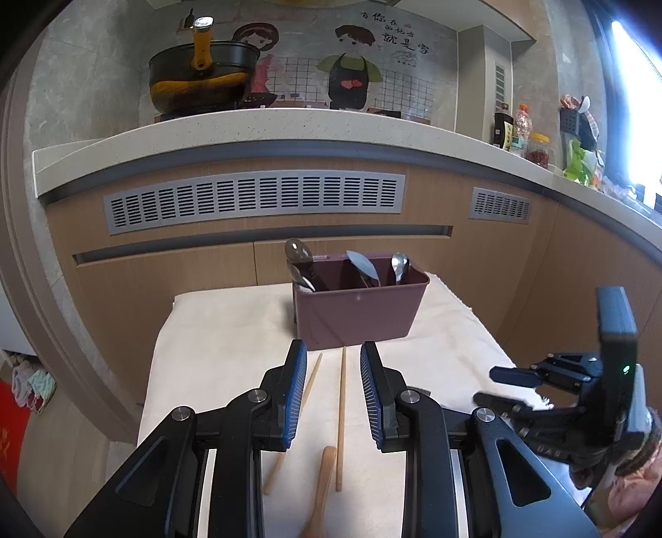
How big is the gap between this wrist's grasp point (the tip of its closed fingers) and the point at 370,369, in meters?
0.038

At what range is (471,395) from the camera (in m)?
0.288

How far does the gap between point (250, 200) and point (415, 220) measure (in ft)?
1.100

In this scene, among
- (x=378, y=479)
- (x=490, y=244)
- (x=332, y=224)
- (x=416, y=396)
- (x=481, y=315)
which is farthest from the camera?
(x=481, y=315)

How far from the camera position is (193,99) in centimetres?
42.1

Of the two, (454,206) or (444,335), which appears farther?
(454,206)

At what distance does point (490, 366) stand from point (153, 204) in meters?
0.627

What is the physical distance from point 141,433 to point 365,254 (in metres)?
0.411

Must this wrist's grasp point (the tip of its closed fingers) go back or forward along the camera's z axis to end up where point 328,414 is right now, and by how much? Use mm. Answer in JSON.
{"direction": "forward", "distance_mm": 140}

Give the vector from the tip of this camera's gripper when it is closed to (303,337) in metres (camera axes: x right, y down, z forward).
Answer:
(-0.039, 0.044, 0.213)

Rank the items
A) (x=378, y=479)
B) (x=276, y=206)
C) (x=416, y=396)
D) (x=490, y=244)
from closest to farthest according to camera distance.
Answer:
(x=416, y=396)
(x=378, y=479)
(x=276, y=206)
(x=490, y=244)

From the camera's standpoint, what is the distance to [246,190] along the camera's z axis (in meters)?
0.402

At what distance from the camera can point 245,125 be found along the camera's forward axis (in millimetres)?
325

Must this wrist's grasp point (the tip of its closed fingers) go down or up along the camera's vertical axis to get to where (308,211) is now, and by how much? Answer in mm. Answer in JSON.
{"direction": "up", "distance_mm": 159}

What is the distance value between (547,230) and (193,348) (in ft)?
3.235

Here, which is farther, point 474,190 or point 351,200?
point 474,190

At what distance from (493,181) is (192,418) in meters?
0.696

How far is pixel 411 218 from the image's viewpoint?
1.674 ft

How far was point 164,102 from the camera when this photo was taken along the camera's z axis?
404 millimetres

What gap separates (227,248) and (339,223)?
21.8 centimetres

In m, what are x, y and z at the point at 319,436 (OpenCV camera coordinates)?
(-0.014, 0.173, 0.244)

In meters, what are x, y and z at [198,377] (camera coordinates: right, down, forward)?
(-0.181, 0.132, 0.293)

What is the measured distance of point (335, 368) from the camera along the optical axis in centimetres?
33.2

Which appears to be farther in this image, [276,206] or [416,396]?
[276,206]

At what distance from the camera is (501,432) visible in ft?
0.175

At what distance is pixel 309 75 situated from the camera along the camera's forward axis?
73.5 cm

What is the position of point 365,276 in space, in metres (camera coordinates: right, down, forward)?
(0.047, -0.005, 0.359)
